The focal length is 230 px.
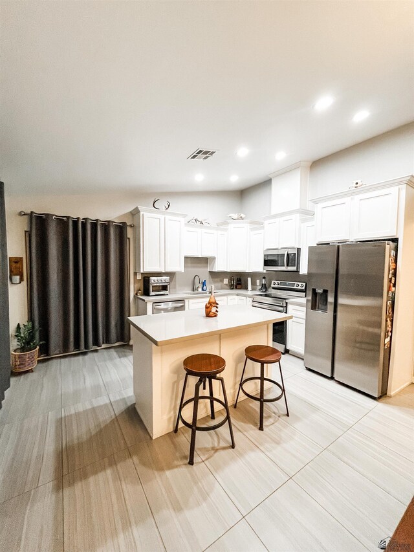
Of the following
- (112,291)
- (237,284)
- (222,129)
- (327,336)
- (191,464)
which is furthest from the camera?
(237,284)

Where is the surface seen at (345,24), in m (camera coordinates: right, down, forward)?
(0.89, -1.61, 1.46)

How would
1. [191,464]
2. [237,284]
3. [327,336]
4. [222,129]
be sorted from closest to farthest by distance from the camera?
1. [191,464]
2. [222,129]
3. [327,336]
4. [237,284]

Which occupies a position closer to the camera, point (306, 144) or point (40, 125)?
point (40, 125)

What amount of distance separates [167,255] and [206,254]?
95 cm

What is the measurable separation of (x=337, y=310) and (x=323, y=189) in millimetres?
2180

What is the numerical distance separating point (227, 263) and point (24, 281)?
3572 millimetres

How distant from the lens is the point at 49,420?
217 cm

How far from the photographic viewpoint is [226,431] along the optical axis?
79.9 inches

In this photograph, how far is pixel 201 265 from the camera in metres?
5.12

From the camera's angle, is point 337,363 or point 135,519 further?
point 337,363

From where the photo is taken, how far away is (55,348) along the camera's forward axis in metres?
3.50

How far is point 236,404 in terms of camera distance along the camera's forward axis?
94.0 inches

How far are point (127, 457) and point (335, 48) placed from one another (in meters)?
3.39

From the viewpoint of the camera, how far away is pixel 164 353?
6.33 feet

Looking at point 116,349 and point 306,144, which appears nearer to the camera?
point 306,144

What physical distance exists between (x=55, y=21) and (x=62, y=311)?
3.41 metres

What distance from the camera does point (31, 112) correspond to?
5.41ft

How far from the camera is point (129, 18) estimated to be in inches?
47.1

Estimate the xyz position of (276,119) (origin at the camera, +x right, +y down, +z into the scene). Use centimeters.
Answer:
(74, -167, 242)

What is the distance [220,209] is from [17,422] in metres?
4.87

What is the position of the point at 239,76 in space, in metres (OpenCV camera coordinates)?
(0.24, -1.52, 1.72)

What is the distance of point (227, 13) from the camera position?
50.0 inches
